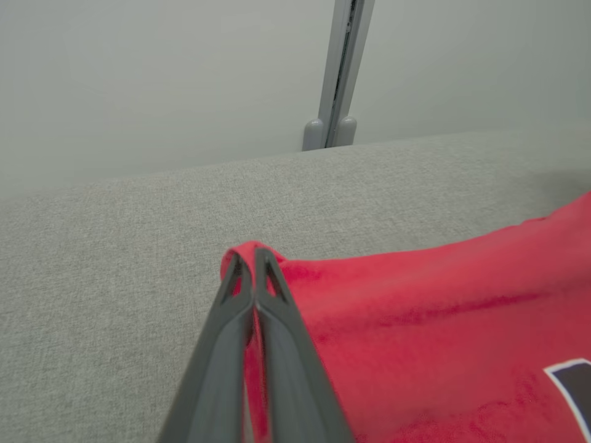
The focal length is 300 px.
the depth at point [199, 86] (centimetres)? ~51.4 centimetres
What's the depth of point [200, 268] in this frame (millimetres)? ~188 millimetres
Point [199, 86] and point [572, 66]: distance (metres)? ~0.819 metres
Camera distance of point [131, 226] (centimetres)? ~21.6 centimetres
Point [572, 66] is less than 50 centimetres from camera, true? no
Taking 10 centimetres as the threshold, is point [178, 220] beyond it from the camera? yes
